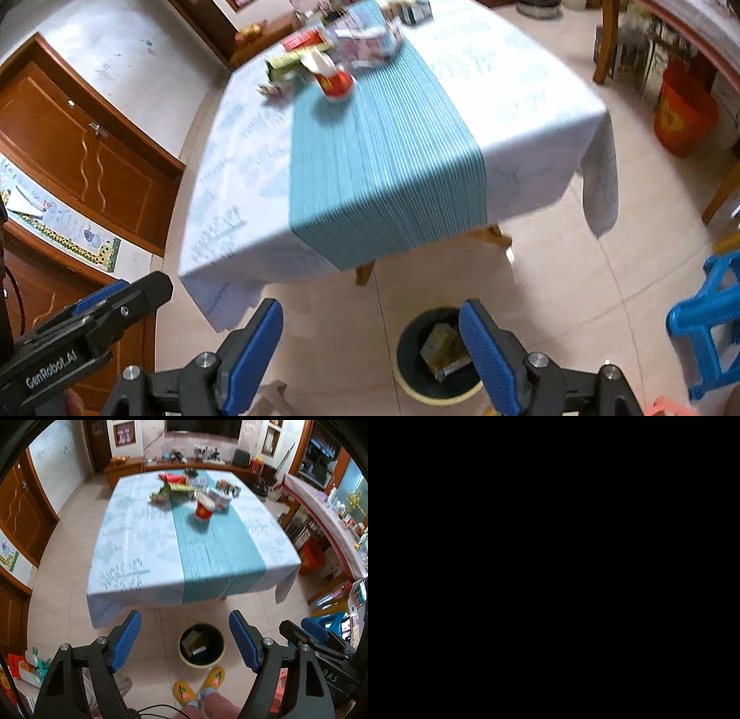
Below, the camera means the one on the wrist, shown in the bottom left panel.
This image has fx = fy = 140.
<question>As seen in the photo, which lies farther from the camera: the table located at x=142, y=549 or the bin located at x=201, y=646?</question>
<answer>the bin</answer>
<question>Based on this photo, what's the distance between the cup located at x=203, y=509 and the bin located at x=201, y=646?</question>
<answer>around 741 millimetres</answer>
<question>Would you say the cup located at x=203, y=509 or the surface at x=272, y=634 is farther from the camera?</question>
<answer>the surface at x=272, y=634</answer>
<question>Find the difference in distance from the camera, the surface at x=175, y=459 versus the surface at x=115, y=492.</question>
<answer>around 985 millimetres</answer>
